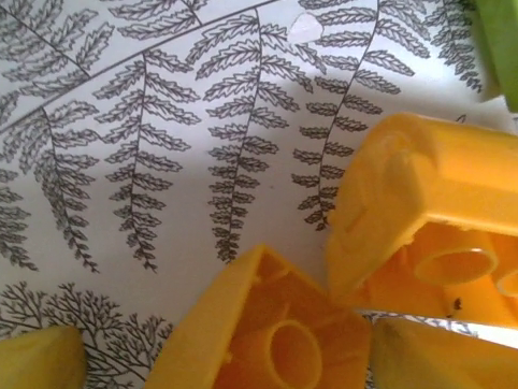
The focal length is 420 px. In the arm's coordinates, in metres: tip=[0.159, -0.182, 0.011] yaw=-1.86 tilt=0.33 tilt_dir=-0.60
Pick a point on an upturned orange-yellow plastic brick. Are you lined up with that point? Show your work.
Upturned orange-yellow plastic brick: at (268, 357)
Where the gripper would land: (225, 338)
Offset right in the picture ≈ 0.005 m
Offset up in the picture ≈ 0.008 m, after correcting for the viewing angle (in raw pixels, the point is below the landing spot)
Picture right, in the arm's axes = (cos(yaw), sin(yaw)) = (cos(-1.86), sin(-1.86)) = (-0.285, -0.958)
Picture up, in the arm's axes = (-sin(yaw), cos(yaw)) = (0.958, -0.285)
Move = offset right · picture right + offset up · picture up = 0.005 · (-0.285, -0.958) + 0.008 · (0.958, -0.285) = (0.006, -0.007) m
New position = tip + move = (0.159, -0.182) + (0.006, -0.007) = (0.165, -0.189) m
Length of the move = √(0.006² + (-0.007)²) = 0.009 m
Lined up (within 0.02 m)? 0.009 < 0.02, so yes
